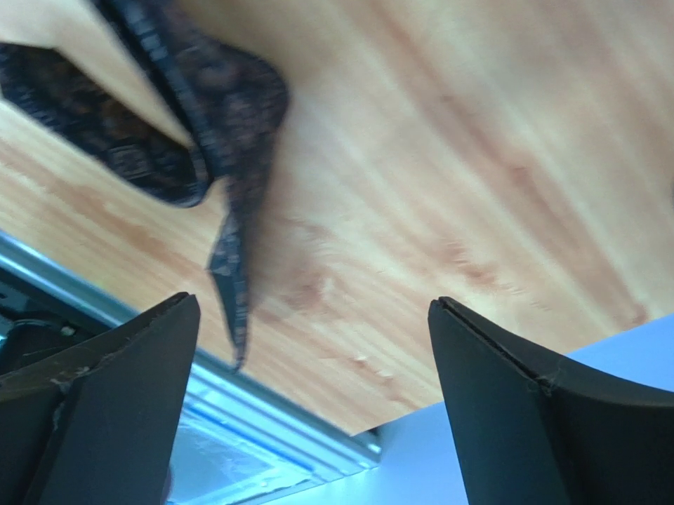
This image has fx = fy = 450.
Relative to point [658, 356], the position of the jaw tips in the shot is higher.
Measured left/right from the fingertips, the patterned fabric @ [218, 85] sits 38mm left.
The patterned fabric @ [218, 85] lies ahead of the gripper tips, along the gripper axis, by 85mm.
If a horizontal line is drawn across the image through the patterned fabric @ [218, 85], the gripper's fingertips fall below it.
